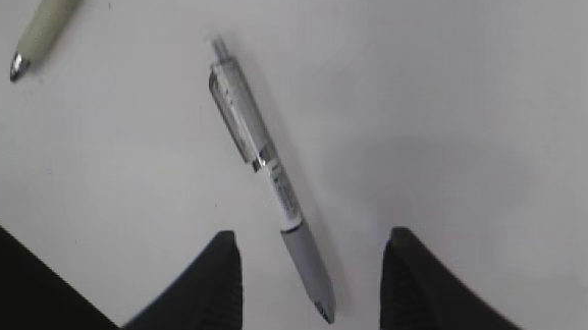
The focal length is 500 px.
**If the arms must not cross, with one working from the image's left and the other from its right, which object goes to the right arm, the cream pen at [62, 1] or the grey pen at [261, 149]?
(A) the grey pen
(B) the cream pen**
A

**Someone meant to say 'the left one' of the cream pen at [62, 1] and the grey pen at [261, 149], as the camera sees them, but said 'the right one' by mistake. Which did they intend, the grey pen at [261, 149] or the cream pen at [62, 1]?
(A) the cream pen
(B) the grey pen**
A

